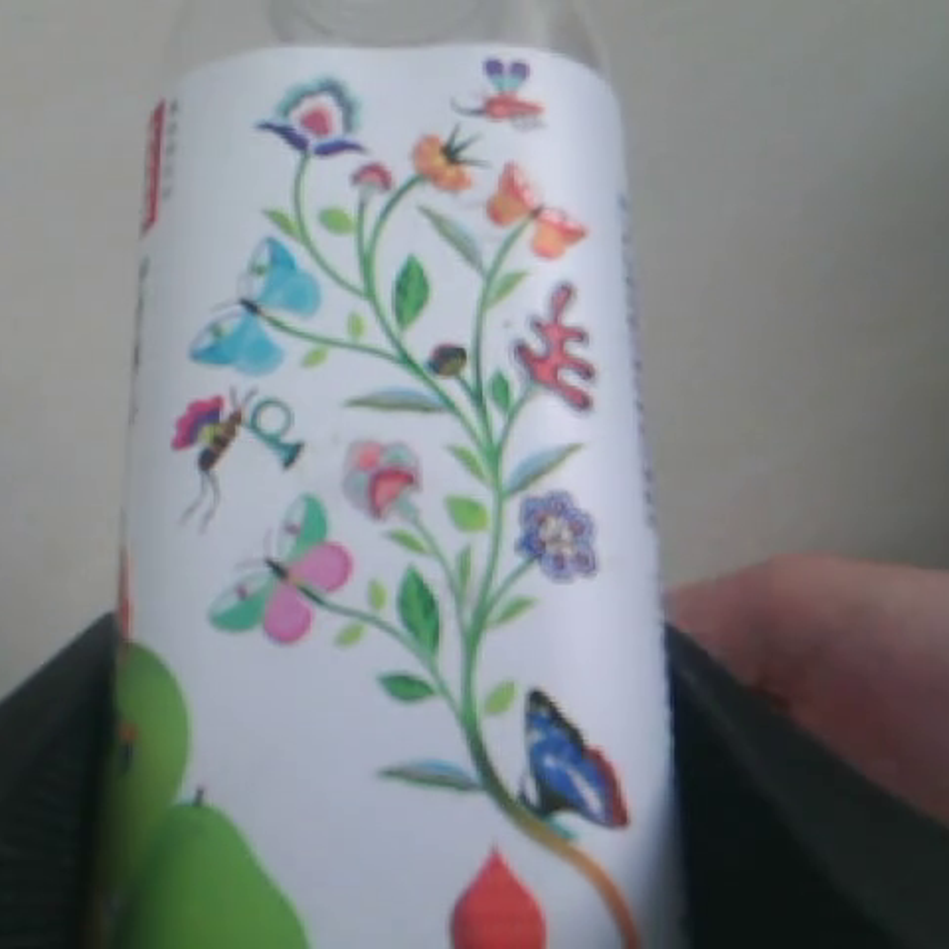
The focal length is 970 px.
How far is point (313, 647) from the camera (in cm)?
8.7
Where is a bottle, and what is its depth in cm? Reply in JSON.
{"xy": [394, 736], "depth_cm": 8.4}
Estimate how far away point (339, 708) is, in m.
0.085
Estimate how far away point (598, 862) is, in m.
0.083
